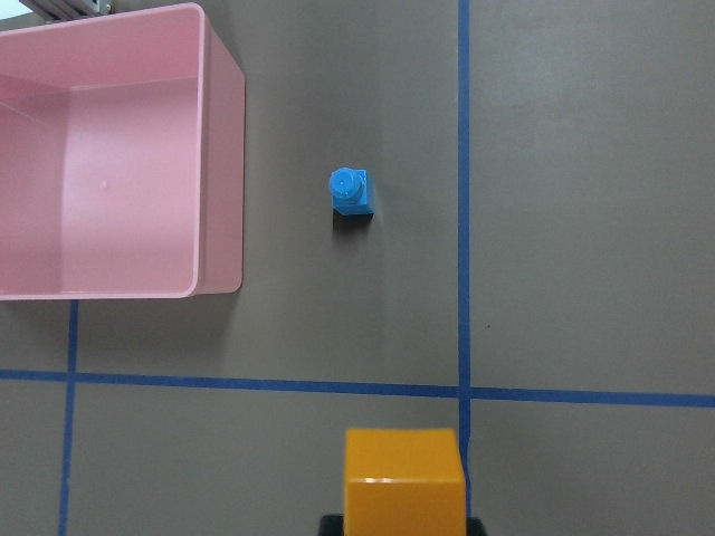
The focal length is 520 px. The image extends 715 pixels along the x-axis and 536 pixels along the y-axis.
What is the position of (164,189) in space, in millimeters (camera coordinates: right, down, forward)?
(-196, -78, 523)

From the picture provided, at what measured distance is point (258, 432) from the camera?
47.8 centimetres

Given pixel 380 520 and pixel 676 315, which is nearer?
pixel 380 520

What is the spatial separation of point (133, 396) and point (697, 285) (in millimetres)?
515

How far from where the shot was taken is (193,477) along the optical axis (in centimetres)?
48.7

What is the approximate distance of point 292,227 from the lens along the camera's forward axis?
19.32 inches

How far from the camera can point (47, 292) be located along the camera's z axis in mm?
540

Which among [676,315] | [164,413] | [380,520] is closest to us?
[380,520]

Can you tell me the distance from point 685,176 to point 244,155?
15.43 inches

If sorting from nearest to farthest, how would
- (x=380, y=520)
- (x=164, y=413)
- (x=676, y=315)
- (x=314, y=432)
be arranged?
1. (x=380, y=520)
2. (x=676, y=315)
3. (x=314, y=432)
4. (x=164, y=413)

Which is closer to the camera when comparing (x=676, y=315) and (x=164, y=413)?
(x=676, y=315)

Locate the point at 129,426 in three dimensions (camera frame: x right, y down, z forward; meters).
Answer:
(-0.225, 0.157, 0.506)

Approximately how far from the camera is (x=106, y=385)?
1.690ft

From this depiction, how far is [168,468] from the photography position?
1.617 feet

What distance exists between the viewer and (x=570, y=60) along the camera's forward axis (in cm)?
45.2

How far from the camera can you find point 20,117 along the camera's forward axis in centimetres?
57.0

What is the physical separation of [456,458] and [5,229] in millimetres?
589

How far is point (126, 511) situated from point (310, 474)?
0.190 metres

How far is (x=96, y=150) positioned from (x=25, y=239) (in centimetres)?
12.4

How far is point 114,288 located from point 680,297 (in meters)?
0.518

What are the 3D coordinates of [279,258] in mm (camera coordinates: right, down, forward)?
(-75, -7, 490)

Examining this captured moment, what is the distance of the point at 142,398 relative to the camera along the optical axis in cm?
50.6
